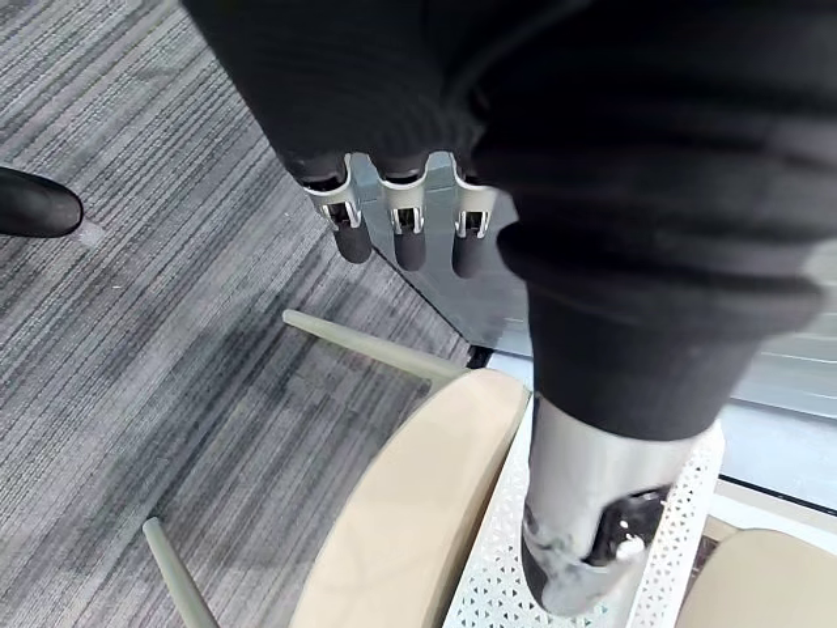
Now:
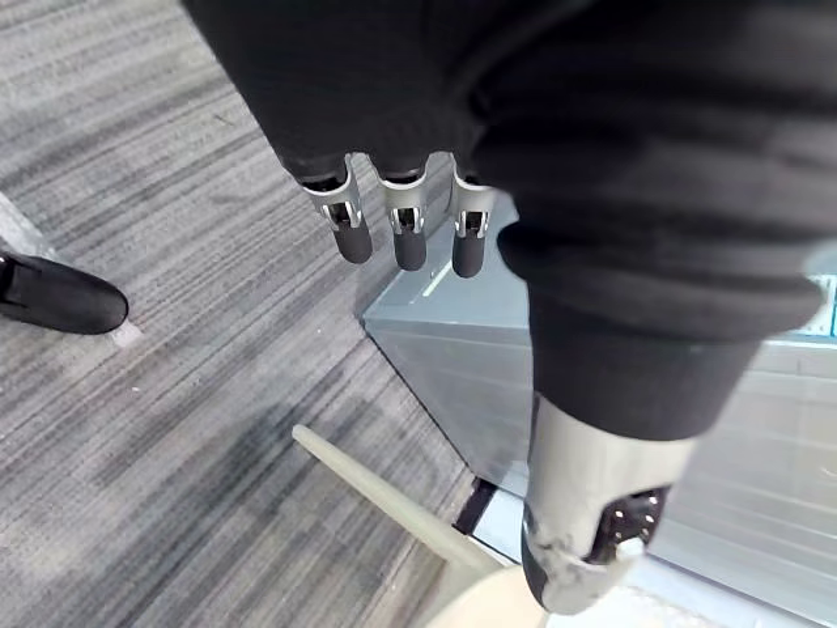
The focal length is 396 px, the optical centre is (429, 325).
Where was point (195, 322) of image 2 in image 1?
[155, 214]
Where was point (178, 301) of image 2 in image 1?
[131, 193]
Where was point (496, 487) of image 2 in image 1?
[491, 350]
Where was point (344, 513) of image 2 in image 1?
[350, 386]
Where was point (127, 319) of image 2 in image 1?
[85, 218]
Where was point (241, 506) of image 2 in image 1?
[251, 387]
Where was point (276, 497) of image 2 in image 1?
[282, 377]
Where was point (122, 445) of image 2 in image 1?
[119, 341]
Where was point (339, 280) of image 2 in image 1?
hidden
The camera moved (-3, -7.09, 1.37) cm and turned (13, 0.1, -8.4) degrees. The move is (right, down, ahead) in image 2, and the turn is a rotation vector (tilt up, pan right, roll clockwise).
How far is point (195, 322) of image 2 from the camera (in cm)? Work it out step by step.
Match in image 1: (155, 214)
Lens distortion: small
With the camera's turn undone = (155, 214) rotated by (-13, -0.1, 8.4) degrees = (179, 270)
Parallax in y = 270 − 322 = -52 px
Pixels from centre = 270 − 325 = -55 px
Depth = (focal length × move down − pixels from centre × move ahead) ÷ parallax = (396 × (-7.09) − (-55) × 1.37) ÷ (-52) = (-2807.64 − (-75.35)) ÷ (-52) = -2732.29 ÷ (-52) = 52.5 cm
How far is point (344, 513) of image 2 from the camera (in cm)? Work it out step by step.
Match in image 1: (350, 386)
Lens distortion: small
With the camera's turn undone = (350, 386) rotated by (-13, -0.1, 8.4) degrees = (329, 469)
Parallax in y = 469 − 513 = -44 px
Pixels from centre = 469 − 325 = 144 px
Depth = (focal length × move down − pixels from centre × move ahead) ÷ parallax = (396 × (-7.09) − 144 × 1.37) ÷ (-44) = (-2807.64 − 197.28) ÷ (-44) = -3004.92 ÷ (-44) = 68.3 cm
